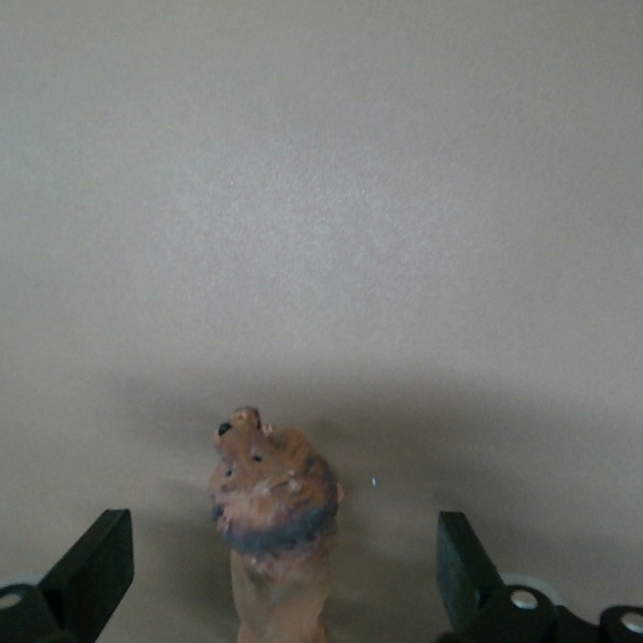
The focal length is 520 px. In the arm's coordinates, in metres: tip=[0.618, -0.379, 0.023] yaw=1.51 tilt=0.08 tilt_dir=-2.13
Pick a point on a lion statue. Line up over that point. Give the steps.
Lion statue: pixel (272, 516)
Spot straight below the gripper: (286, 523)
Error right in the image ≈ 0.001 m
Error up in the image ≈ 0.016 m
Image right, in the arm's axes = (cos(yaw), sin(yaw)) = (cos(1.51), sin(1.51)) = (0.061, 0.998)
Image up, in the arm's axes = (-sin(yaw), cos(yaw)) = (-0.998, 0.061)
Move = error right × image right + error up × image up = 0.001 × (0.061, 0.998) + 0.016 × (-0.998, 0.061) = (-0.016, 0.002) m
Target = tip + move = (0.618, -0.379) + (-0.016, 0.002) = (0.602, -0.377) m
Length of the move = √((-0.016)² + 0.002²) = 0.016 m
Lined up before the move (within 0.02 m)? 0.016 < 0.02, so yes
